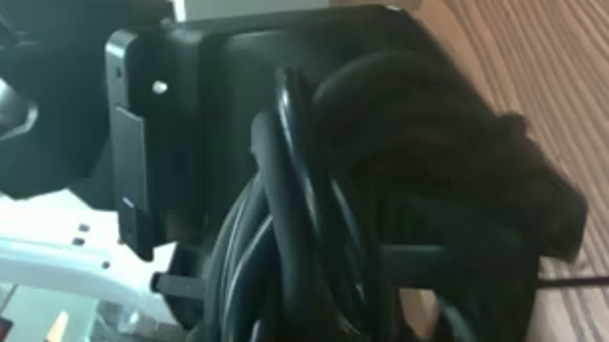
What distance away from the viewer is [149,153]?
161 millimetres

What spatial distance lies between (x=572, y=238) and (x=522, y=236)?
13 millimetres

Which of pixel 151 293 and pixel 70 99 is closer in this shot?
pixel 70 99

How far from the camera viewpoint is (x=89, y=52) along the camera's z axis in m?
0.22

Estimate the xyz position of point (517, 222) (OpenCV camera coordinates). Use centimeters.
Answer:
(4.2, 1.0, 13.3)

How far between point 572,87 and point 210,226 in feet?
1.07

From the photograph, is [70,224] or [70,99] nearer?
[70,99]

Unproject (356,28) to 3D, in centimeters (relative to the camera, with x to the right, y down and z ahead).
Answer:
(1.3, -3.6, 16.0)

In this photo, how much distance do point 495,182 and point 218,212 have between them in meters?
0.07

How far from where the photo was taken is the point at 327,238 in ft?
0.30

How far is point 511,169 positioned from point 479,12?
0.46m

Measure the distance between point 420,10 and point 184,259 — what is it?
0.40m

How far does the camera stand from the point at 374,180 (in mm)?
131

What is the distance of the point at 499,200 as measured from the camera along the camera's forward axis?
0.435 feet

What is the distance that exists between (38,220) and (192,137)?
0.950ft

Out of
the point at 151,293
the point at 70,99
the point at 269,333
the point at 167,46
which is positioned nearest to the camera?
the point at 269,333

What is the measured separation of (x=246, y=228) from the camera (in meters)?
0.09

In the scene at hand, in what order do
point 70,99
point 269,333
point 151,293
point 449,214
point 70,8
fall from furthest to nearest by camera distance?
point 151,293 → point 70,99 → point 70,8 → point 449,214 → point 269,333

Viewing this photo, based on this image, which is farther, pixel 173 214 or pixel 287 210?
pixel 173 214

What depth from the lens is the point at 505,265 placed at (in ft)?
0.42

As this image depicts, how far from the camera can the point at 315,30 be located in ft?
0.50

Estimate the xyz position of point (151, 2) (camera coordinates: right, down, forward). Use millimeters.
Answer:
(-55, -60, 223)

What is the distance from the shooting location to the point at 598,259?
13.86 inches
